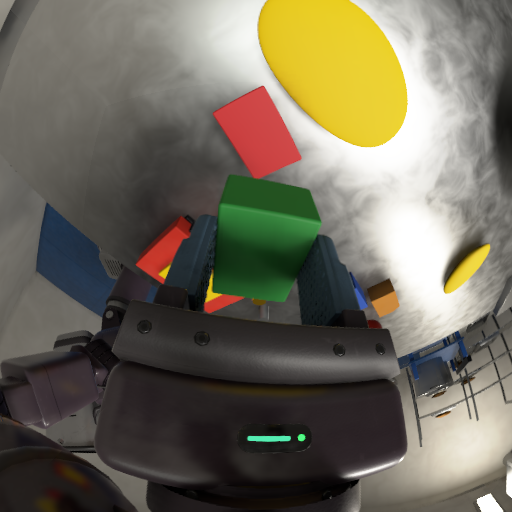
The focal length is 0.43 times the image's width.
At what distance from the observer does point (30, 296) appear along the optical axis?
1800 mm

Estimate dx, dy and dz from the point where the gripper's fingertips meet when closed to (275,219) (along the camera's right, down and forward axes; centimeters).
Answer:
(0.7, -1.5, -2.0)

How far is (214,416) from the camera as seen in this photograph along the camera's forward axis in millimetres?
44

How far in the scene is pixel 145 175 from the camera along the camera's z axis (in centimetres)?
29.1

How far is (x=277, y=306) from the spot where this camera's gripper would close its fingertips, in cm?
40.7

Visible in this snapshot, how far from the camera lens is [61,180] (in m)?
0.281

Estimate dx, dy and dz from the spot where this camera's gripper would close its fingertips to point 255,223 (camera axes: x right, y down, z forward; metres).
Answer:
(-0.004, -0.013, -0.018)

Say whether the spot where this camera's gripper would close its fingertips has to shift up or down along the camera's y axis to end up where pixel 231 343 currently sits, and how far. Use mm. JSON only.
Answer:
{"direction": "down", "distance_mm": 29}

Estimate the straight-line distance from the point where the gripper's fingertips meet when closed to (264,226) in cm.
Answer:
2.0

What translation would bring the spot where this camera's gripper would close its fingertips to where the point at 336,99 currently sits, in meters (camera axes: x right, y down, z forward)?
(0.090, -0.178, 0.070)

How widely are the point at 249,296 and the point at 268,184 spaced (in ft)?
0.258

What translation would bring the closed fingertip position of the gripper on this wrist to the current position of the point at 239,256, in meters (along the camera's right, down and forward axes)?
(-0.013, 0.004, -0.001)

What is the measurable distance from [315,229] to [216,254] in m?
0.059

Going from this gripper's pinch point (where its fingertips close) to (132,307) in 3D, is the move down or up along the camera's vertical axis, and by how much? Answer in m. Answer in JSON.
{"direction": "down", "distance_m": 0.020}

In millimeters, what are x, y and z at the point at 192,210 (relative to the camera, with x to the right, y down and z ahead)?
(-101, -72, 337)

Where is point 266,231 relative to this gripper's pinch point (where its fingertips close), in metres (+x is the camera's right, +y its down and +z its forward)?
(0.002, -0.009, -0.014)

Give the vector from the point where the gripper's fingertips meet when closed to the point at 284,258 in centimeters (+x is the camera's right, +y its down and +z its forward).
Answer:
(1.4, 0.5, -0.1)

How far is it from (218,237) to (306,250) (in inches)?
1.99

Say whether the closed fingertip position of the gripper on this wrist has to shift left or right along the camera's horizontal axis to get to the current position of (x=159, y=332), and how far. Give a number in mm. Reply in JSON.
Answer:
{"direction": "left", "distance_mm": 31}

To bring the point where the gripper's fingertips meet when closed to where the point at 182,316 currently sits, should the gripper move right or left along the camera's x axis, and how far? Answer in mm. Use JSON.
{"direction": "left", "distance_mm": 26}
